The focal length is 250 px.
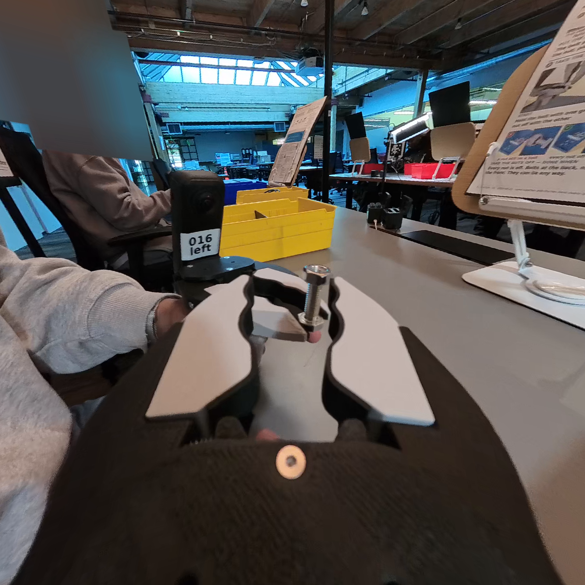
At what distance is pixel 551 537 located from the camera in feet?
0.491

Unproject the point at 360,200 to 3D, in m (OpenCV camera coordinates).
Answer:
(0.924, -1.260, 3.345)

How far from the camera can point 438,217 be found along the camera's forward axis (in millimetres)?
2115

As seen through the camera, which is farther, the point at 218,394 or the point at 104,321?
the point at 104,321

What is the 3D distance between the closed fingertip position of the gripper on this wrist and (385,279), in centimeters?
36.7

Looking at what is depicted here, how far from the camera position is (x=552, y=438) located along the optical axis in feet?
0.655

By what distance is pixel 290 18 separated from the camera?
4.673 m

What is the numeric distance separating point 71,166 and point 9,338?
0.840m

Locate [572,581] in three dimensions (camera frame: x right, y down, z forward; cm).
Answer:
(15.4, 15.8, 13.4)

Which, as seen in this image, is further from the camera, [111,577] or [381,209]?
[381,209]

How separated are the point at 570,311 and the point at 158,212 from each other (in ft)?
3.777

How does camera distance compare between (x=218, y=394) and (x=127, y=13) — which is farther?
(x=127, y=13)

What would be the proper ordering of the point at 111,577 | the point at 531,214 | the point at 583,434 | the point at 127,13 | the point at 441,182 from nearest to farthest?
the point at 111,577 < the point at 583,434 < the point at 531,214 < the point at 441,182 < the point at 127,13

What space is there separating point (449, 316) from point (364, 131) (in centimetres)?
274.8

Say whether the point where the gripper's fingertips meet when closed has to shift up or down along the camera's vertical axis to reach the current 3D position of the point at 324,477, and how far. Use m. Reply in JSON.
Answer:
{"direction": "down", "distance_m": 0.044}

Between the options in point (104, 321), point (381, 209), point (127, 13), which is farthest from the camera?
point (127, 13)

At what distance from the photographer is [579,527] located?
153 mm

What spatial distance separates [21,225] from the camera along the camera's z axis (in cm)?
70.2

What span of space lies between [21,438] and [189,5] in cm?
589.9

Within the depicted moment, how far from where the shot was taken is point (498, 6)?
4.633 meters

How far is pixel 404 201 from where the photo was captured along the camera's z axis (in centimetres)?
75.3

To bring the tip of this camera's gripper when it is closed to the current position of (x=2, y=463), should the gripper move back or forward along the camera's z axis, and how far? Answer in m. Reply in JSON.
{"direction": "forward", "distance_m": 0.030}

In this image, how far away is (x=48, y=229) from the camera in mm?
3970

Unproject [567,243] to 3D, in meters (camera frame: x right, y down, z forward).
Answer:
(1.713, -0.307, 1.529)

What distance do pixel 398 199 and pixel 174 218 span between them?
2.563 meters

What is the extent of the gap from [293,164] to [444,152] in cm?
133.7

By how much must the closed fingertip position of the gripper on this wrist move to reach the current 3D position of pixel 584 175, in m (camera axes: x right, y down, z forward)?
(0.341, -0.129, 0.141)
